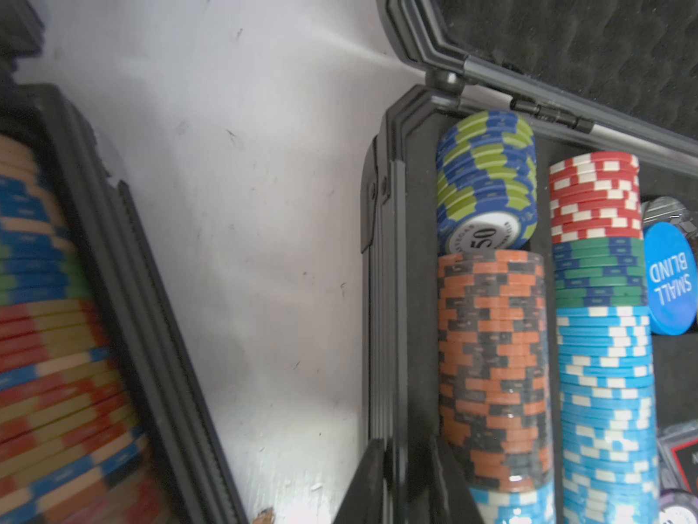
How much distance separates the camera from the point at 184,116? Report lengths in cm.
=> Somewhere near 12.7 centimetres.
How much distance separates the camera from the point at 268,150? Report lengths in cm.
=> Somewhere near 13.3 centimetres.
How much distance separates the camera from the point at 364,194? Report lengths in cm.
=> Somewhere near 13.2 centimetres.
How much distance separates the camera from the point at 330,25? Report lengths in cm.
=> Somewhere near 14.5 centimetres.
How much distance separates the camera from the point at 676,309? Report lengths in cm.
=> Somewhere near 12.1 centimetres.
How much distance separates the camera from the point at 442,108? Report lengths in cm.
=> Somewhere near 10.5 centimetres.
